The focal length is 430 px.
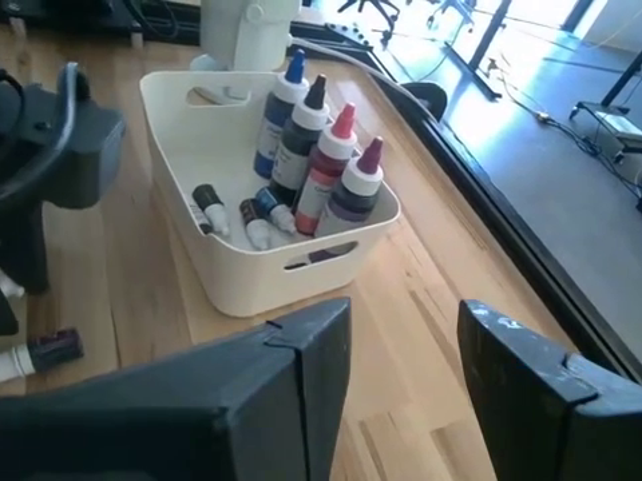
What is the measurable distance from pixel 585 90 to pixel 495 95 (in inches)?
44.82

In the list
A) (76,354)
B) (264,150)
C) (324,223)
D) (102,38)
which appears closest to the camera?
(76,354)

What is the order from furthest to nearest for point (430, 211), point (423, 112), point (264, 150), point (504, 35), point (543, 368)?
point (504, 35)
point (423, 112)
point (430, 211)
point (264, 150)
point (543, 368)

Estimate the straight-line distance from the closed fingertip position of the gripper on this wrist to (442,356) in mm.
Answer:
255

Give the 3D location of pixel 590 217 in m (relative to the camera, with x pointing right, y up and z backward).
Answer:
(1.508, 0.132, -2.268)

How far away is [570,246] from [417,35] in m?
2.26

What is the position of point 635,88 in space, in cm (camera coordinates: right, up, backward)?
(269.8, 130.7, -341.7)

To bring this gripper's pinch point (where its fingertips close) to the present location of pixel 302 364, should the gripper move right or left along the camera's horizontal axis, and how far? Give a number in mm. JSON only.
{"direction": "left", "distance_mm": 25}

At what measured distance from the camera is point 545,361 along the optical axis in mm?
67

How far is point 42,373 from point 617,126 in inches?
138.28

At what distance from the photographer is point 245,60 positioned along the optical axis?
465mm

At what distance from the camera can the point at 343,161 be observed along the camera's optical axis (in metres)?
0.34

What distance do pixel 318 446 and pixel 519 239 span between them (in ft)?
1.43

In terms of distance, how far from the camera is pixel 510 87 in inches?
124.02

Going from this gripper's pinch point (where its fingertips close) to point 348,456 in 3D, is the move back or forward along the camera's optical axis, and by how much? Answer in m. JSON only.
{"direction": "forward", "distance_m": 0.165}

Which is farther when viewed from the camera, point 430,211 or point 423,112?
point 423,112

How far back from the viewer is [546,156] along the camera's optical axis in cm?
261.7

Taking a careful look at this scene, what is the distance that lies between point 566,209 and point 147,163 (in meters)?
2.40

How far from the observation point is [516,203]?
216.2 cm

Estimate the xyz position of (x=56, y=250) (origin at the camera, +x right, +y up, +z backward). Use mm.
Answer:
(-182, -7, -322)

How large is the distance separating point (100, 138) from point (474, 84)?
10.899 feet

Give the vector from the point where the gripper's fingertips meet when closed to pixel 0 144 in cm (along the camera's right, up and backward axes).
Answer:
(-16.4, 6.1, -10.0)

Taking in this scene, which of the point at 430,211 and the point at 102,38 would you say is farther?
the point at 102,38

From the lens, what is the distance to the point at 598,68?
12.255ft

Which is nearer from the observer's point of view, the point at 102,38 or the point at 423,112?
the point at 102,38

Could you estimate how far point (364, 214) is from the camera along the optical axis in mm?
327

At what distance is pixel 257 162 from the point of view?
0.42 m
